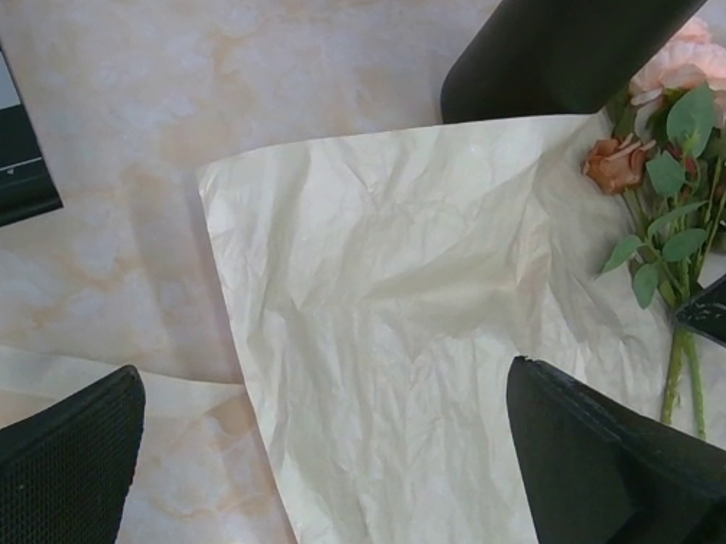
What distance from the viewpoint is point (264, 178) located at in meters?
0.320

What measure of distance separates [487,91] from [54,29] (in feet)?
0.937

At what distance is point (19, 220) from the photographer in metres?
0.363

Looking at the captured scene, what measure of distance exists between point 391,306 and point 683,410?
22.6cm

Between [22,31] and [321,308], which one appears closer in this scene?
[321,308]

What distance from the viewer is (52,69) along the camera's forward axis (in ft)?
1.301

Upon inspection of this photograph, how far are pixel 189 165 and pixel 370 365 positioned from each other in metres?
0.173

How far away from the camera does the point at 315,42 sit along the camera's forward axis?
0.455m

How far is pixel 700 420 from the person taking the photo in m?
0.434

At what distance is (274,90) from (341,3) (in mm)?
94

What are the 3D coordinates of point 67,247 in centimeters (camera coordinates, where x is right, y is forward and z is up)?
(-17.8, 36.5, 1.5)

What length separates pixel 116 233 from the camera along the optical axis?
376 millimetres

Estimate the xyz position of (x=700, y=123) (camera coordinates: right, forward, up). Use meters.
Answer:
(0.243, 0.463, 0.107)

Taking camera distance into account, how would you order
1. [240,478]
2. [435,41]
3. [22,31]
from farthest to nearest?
[435,41] > [22,31] > [240,478]

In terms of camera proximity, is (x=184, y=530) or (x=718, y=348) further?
(x=718, y=348)

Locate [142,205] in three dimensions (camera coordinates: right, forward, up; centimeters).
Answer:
(-13.9, 38.5, 4.1)

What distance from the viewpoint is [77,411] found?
0.106 metres

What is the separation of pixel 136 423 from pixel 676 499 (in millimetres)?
108

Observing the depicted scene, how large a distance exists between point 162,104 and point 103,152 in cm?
5.1

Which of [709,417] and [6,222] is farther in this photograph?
[709,417]

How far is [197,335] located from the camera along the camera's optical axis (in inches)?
14.57

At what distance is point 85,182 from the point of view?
1.247 ft

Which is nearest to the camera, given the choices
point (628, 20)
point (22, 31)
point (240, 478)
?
point (628, 20)
